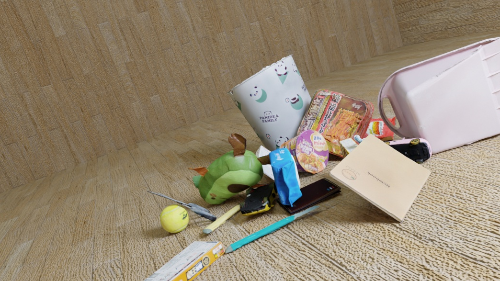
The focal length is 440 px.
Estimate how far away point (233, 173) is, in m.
1.02
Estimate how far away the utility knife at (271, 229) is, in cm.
85.0
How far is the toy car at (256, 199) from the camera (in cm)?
98.4
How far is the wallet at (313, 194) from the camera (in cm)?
95.4
